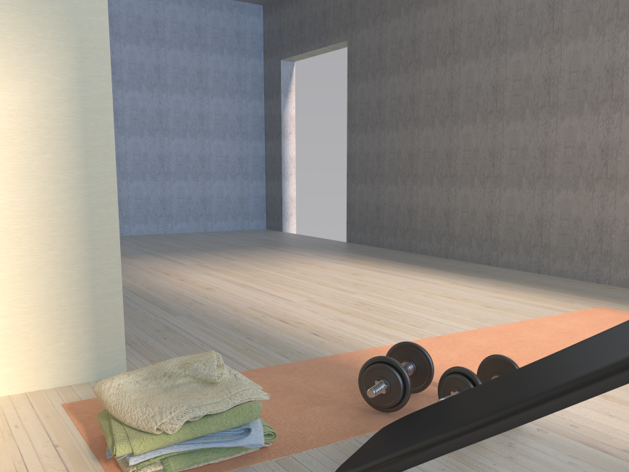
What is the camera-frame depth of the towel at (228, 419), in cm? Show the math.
Edge pixels: (99, 425), (260, 416)
Actual size parallel to the image plane ≈ 42.3 cm
Size in the image = √((260 − 99)² + (425 − 416)²) = 161 px
Focal length ≈ 640 px
Distance = focal length × actual size / size in the image = 640 × 42.3 / 161 = 168.1 cm
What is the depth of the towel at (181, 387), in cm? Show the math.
Edge pixels: (94, 386), (269, 398)
Actual size parallel to the image plane ≈ 46.6 cm
Size in the image = √((269 − 94)² + (398 − 386)²) = 175 px
Distance = focal length × actual size / size in the image = 640 × 46.6 / 175 = 170.4 cm
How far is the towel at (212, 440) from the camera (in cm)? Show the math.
Edge pixels: (131, 465), (263, 429)
Actual size parallel to the image plane ≈ 36.7 cm
Size in the image = √((263 − 131)² + (465 − 429)²) = 137 px
Distance = focal length × actual size / size in the image = 640 × 36.7 / 137 = 171.4 cm
